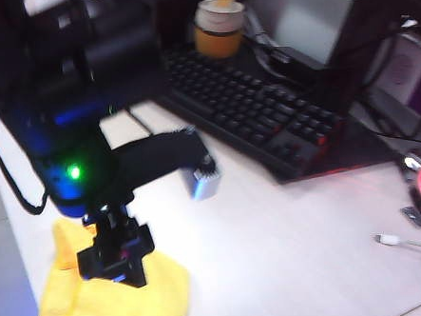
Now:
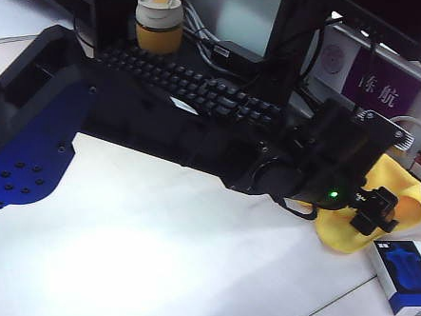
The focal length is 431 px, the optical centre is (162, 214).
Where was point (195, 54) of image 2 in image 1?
[252, 59]
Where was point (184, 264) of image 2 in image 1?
[235, 272]
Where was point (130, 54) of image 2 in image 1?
[188, 58]
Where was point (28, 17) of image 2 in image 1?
hidden
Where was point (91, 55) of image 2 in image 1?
hidden
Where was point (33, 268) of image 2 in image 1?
hidden
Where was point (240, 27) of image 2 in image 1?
[301, 33]
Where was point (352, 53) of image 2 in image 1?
out of view
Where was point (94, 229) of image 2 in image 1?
hidden
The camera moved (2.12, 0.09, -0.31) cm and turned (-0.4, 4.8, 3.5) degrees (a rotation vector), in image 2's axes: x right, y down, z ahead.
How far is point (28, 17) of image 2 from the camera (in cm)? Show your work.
Match in image 1: hidden, so can't triangulate
Estimated depth ≈ 95.4 cm
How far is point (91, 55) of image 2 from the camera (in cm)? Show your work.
Match in image 1: hidden, so can't triangulate
Estimated depth ≈ 86.7 cm
